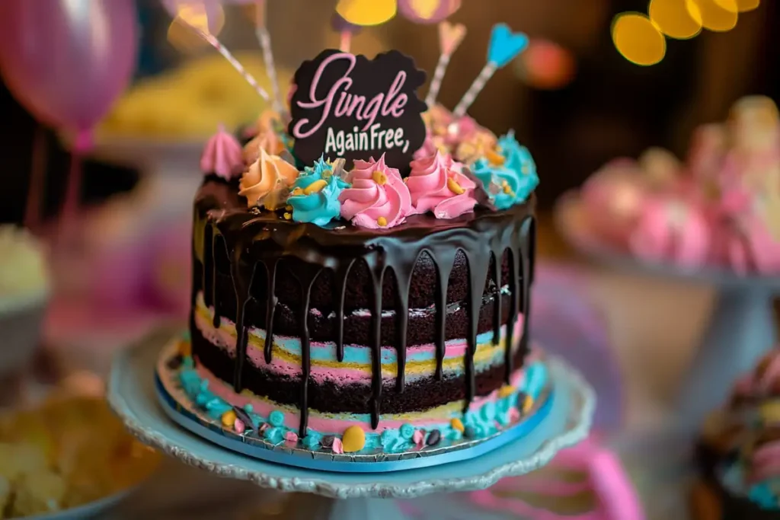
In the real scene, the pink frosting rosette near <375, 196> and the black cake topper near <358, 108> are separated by 55 millimeters, point to point.
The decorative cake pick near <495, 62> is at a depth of 665 millimeters.
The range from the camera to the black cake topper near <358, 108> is 592 millimeters.
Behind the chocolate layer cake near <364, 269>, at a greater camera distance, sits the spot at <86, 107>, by 124 millimeters.
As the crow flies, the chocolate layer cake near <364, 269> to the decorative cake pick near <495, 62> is 184 millimeters.
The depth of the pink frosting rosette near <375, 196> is 565 millimeters.
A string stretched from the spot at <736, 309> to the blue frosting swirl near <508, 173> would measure 334 millimeters.
